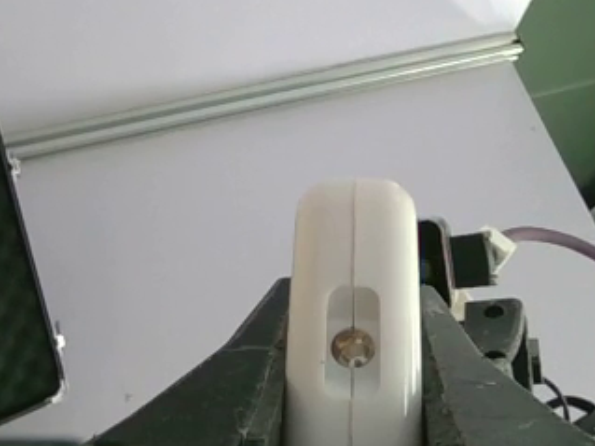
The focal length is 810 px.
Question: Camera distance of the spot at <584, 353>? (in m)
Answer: 1.005 m.

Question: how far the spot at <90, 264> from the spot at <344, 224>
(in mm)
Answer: I'd say 921 mm.

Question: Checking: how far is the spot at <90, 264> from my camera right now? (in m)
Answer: It's about 0.992 m away.

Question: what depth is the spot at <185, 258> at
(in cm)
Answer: 101.0 cm, roughly.

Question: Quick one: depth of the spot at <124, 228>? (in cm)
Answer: Close to 101.6 cm.

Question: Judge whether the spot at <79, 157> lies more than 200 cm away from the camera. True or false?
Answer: false

